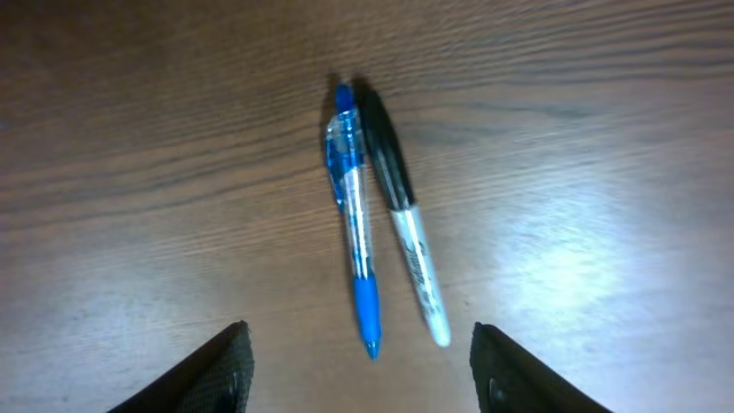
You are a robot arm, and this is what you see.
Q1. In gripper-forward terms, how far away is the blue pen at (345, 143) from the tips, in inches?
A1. 3 inches

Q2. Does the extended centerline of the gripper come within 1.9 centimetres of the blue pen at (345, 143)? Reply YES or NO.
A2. NO

